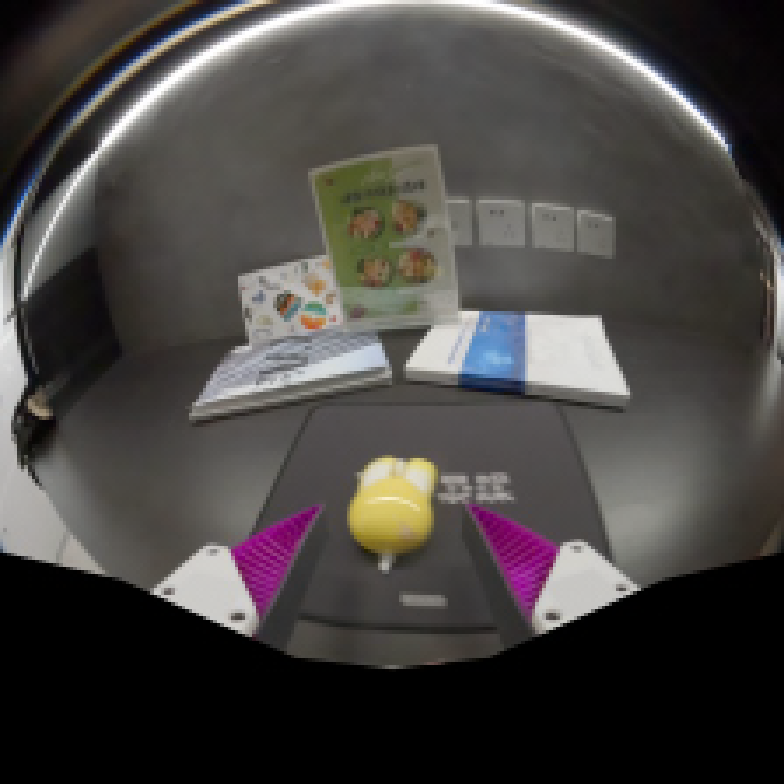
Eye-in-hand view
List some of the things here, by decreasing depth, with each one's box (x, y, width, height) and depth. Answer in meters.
1. white patterned card: [238, 256, 105, 90]; 0.565 m
2. white wall socket: [448, 200, 24, 45]; 0.469 m
3. white wall socket: [476, 200, 49, 48]; 0.467 m
4. white wall socket: [532, 203, 42, 49]; 0.450 m
5. striped book: [189, 332, 203, 88]; 0.437 m
6. green menu sign: [312, 147, 146, 182]; 0.435 m
7. white wall socket: [578, 210, 38, 49]; 0.433 m
8. striped book: [406, 312, 224, 94]; 0.372 m
9. black mat: [256, 399, 353, 231]; 0.265 m
10. yellow toy: [346, 458, 92, 116]; 0.191 m

